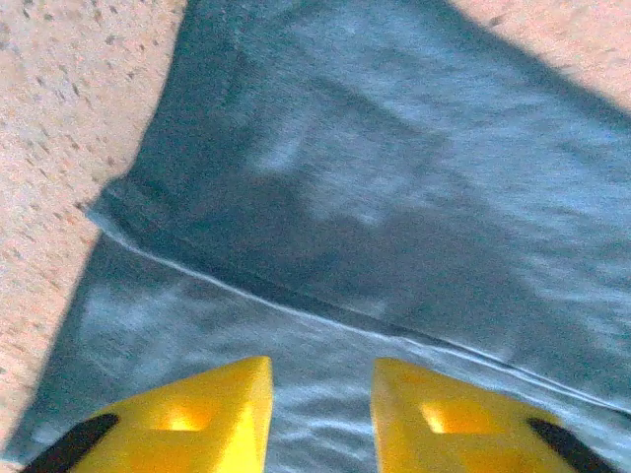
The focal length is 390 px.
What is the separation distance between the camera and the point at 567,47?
132 mm

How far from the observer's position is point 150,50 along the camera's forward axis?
12.6 centimetres

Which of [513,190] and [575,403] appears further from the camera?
[575,403]

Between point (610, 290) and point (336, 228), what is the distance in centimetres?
11.5

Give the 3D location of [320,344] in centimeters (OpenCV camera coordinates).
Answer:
(0.2, 4.3, 15.3)

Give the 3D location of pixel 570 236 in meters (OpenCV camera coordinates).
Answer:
(0.099, 0.000, 0.147)

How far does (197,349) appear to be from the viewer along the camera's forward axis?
15.2 cm

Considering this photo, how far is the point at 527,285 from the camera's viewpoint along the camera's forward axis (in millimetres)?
151

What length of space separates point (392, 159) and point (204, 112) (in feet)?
0.223

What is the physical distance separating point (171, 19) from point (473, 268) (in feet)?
0.457

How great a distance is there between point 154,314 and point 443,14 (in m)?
0.150

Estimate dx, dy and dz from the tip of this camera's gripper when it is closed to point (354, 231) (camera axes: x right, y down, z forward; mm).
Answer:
(13, -36, 50)

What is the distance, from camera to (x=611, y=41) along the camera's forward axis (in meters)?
0.132

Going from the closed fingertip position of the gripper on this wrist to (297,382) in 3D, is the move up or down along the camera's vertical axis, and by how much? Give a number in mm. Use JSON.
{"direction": "down", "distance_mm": 26}

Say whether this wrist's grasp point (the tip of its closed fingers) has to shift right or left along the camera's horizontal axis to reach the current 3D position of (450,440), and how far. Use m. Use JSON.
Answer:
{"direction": "right", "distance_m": 0.019}

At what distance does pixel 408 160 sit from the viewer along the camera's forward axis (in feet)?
0.453

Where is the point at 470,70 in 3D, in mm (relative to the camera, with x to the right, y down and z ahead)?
(54, -57, 132)

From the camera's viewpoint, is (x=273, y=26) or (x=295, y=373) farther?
(x=295, y=373)

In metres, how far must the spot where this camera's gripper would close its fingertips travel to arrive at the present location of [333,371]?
0.067

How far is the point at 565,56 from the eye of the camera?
0.132m

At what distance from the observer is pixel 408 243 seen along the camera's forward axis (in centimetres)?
14.5

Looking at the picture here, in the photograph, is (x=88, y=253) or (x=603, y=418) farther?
(x=603, y=418)

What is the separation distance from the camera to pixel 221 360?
153mm

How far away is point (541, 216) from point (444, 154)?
0.046 metres

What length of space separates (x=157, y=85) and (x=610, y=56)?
157mm
